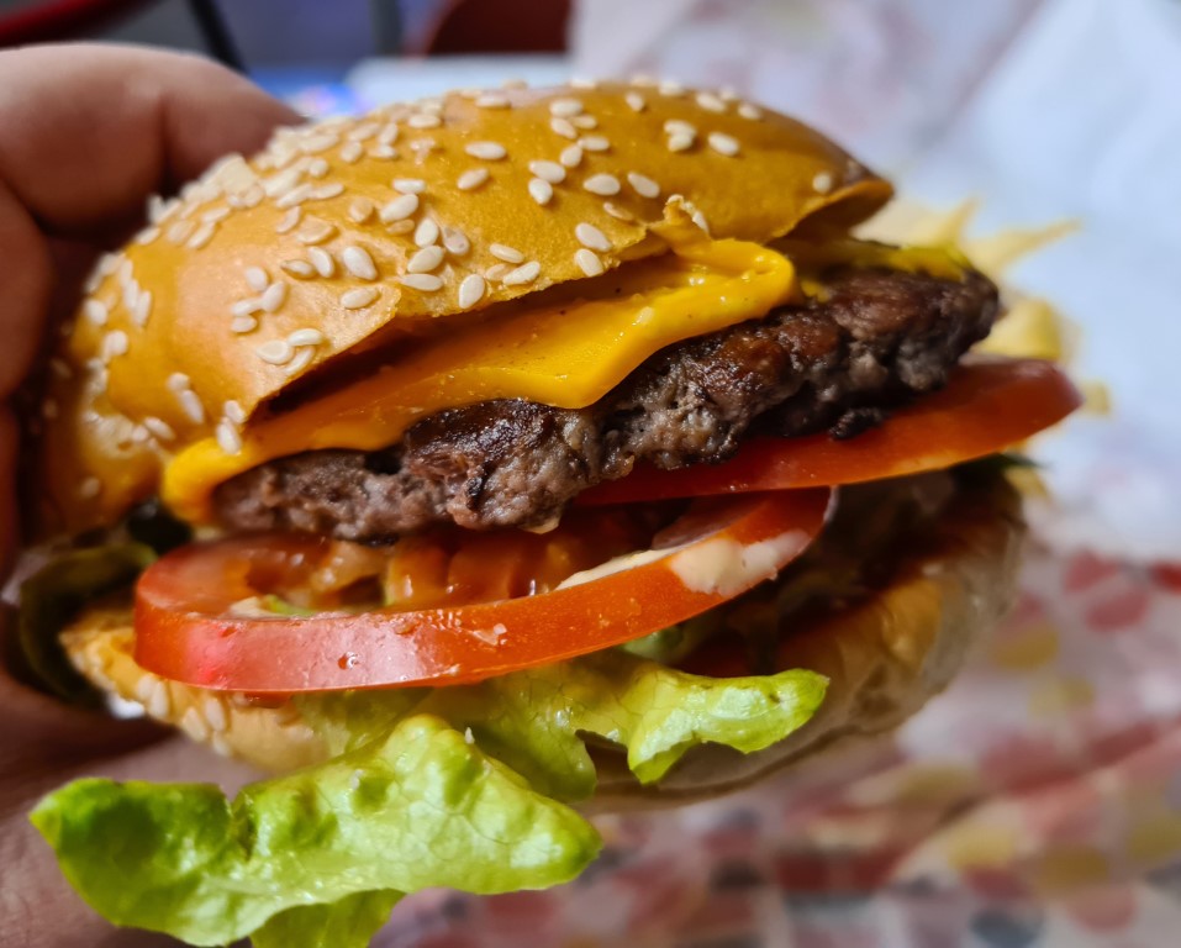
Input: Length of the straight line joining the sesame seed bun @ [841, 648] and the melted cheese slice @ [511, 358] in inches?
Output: 2.0
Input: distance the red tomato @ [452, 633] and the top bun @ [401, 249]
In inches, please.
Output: 1.6
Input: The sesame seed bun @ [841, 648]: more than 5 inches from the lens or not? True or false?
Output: True.
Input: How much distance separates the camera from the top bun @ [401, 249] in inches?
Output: 6.5
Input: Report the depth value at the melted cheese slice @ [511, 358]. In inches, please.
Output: 6.5
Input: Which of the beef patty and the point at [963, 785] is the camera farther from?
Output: point at [963, 785]
